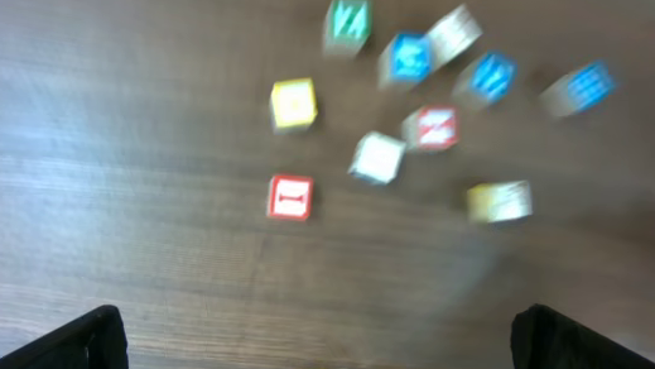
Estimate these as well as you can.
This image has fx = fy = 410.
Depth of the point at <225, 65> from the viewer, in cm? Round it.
Roughly 33 cm.
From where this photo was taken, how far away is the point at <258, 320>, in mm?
Roughly 326 mm.
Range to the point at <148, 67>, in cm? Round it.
Roughly 32 cm.
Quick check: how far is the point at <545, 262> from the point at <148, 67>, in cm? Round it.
Roughly 38 cm.
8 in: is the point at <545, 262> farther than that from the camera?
Yes.
